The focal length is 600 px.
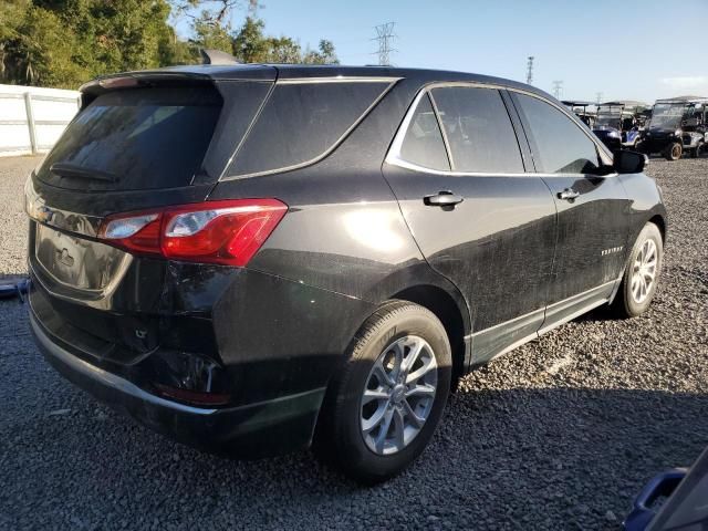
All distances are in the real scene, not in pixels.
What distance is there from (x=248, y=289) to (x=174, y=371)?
1.30ft

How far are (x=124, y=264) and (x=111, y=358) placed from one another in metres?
0.40

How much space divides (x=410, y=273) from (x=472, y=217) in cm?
54

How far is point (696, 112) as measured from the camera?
79.7 ft

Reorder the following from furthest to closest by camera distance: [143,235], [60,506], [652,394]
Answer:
1. [652,394]
2. [60,506]
3. [143,235]

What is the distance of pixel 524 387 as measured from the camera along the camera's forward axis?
363 centimetres

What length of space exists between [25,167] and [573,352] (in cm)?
1498

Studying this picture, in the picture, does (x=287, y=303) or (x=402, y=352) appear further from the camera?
(x=402, y=352)

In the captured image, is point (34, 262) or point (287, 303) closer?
point (287, 303)

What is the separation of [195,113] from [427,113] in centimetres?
114

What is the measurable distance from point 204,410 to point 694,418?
8.65 feet

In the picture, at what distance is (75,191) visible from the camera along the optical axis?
2400 millimetres

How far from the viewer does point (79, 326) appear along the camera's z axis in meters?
2.45

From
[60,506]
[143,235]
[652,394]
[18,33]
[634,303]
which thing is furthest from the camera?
[18,33]

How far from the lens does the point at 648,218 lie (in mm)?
4586

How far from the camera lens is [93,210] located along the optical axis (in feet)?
7.34

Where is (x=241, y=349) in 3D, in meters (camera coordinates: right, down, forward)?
(-0.39, 0.29, 2.10)

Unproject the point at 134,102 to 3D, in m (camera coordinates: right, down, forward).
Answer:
(-0.95, -0.70, 2.59)

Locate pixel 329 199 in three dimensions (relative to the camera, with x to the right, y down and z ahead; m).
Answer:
(-0.10, -0.26, 2.34)

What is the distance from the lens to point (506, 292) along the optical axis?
3.18m

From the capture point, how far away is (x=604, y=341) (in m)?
4.34

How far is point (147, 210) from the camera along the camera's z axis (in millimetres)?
2090

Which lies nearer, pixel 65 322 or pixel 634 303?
pixel 65 322
